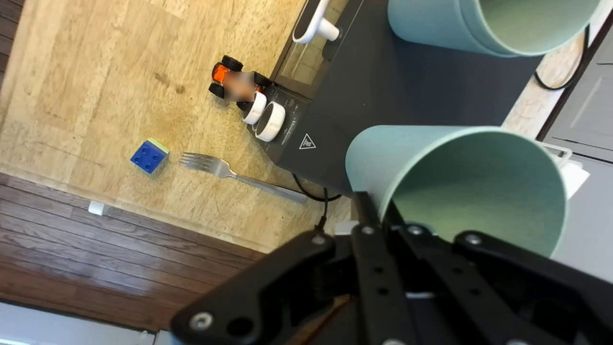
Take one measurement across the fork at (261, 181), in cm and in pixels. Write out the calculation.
Physical size: about 20.0 cm
Opposite edges: (182, 156), (306, 196)
Size in pixels = sqrt((306 - 182)^2 + (196 - 156)^2) = 130 px
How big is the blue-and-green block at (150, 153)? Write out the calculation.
Physical size: about 4.2 cm
Opposite edges: (140, 167), (159, 143)
Size in pixels = sqrt((159 - 140)^2 + (167 - 143)^2) = 31 px
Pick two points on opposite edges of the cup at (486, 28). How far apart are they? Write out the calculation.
Physical size: about 14.6 cm
Opposite edges: (391, 28), (583, 28)
Size in pixels = 583 - 391 = 192 px
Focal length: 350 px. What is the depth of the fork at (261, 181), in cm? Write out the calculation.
Distance = focal length * physical size / size in pixels = 350 * 20.0 / 130 = 53.8 cm
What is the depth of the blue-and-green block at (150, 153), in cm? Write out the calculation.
Distance = focal length * physical size / size in pixels = 350 * 4.2 / 31 = 47.4 cm
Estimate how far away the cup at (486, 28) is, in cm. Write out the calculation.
Distance = focal length * physical size / size in pixels = 350 * 14.6 / 192 = 26.6 cm
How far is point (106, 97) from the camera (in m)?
0.473
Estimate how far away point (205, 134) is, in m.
0.514
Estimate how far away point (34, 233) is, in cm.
136.3
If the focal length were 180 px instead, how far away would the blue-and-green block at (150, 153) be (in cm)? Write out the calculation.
Distance = focal length * physical size / size in pixels = 180 * 4.2 / 31 = 24.4 cm
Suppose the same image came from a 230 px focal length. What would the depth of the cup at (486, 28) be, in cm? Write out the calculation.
Distance = focal length * physical size / size in pixels = 230 * 14.6 / 192 = 17.5 cm
